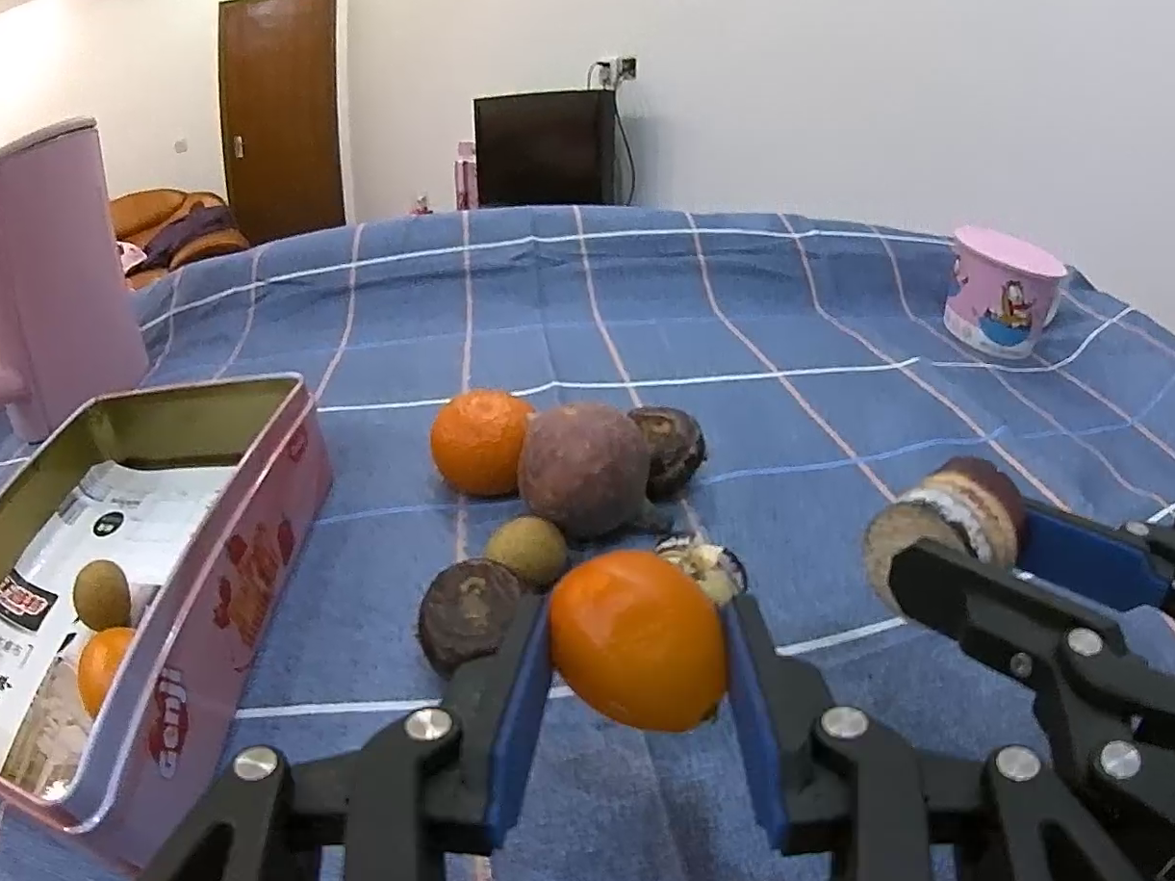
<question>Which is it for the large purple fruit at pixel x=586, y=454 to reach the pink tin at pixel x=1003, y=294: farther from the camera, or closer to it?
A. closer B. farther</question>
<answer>B</answer>
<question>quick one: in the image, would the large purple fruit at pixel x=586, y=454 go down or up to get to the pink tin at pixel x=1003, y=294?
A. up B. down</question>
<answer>A</answer>
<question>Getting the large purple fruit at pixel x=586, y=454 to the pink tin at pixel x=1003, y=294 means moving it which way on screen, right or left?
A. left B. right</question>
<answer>B</answer>
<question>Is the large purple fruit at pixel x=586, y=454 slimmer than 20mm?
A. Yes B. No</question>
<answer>B</answer>
